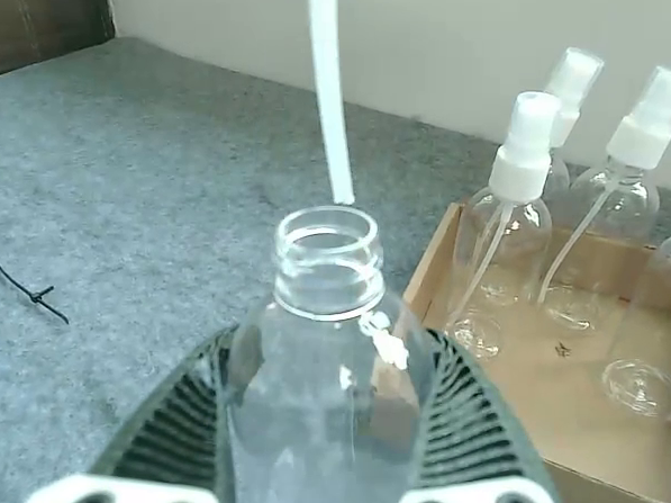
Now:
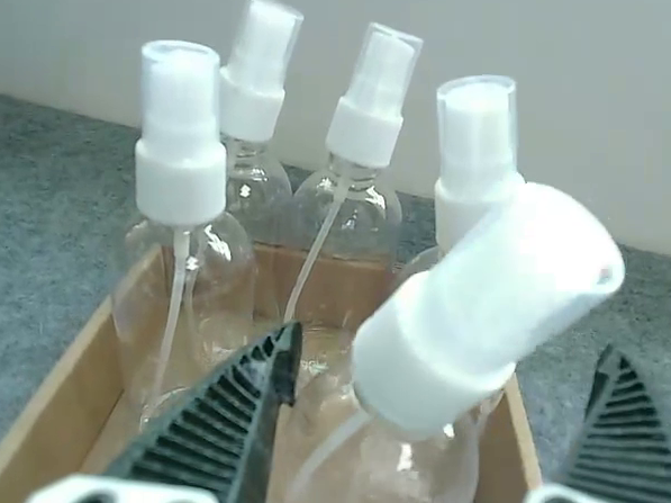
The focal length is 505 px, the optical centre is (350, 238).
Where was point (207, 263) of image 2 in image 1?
[522, 227]
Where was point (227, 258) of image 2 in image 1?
[536, 225]
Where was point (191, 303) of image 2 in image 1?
[503, 250]
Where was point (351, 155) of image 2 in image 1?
[626, 159]
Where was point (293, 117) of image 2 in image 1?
hidden
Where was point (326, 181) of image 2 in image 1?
[601, 175]
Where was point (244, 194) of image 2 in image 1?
hidden
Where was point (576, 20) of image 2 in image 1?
out of view
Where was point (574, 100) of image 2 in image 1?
out of view
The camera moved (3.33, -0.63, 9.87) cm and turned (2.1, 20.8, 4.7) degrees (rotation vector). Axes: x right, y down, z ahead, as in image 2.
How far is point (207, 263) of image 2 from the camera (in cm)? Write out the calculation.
Match in image 1: (522, 227)
Lens distortion: small
With the camera's turn undone = (522, 227) rotated by (-2.1, -20.8, -4.7) degrees = (332, 240)
Shift in x = 332 - 207 = 125 px
Pixels from centre = 332 - 350 = -18 px
Depth = (focal length × move right - pixels from centre × move ahead) / shift = (505 × 3.33 - (-18) × 9.87) / 125 = (1681.65 - (-177.66)) / 125 = 1859.31 / 125 = 14.9 cm
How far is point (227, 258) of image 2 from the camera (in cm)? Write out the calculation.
Match in image 1: (536, 225)
Lens distortion: small
With the camera's turn undone = (536, 225) rotated by (-2.1, -20.8, -4.7) degrees = (344, 237)
Shift in x = 344 - 227 = 117 px
Pixels from centre = 344 - 350 = -6 px
Depth = (focal length × move right - pixels from centre × move ahead) / shift = (505 × 3.33 - (-6) × 9.87) / 117 = (1681.65 - (-59.22)) / 117 = 1740.87 / 117 = 14.9 cm
